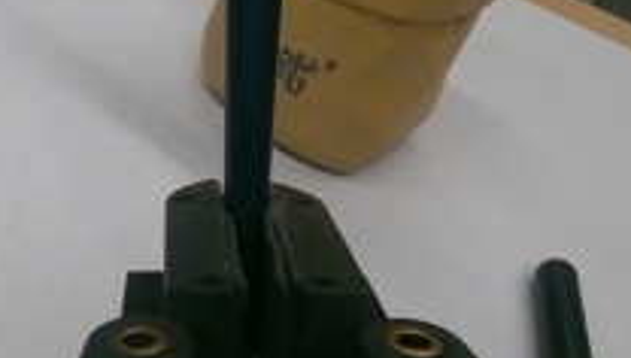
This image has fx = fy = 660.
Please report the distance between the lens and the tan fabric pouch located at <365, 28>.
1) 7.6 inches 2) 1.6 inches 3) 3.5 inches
1
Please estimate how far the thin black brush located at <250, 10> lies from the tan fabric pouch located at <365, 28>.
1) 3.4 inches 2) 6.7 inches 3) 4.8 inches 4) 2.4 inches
3
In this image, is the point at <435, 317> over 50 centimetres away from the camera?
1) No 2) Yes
1
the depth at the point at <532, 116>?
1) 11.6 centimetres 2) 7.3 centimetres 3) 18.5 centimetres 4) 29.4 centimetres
4
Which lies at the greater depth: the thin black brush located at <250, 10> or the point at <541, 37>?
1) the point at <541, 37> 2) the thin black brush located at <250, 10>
1
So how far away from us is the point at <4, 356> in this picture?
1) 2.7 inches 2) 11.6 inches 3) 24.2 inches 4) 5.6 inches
4
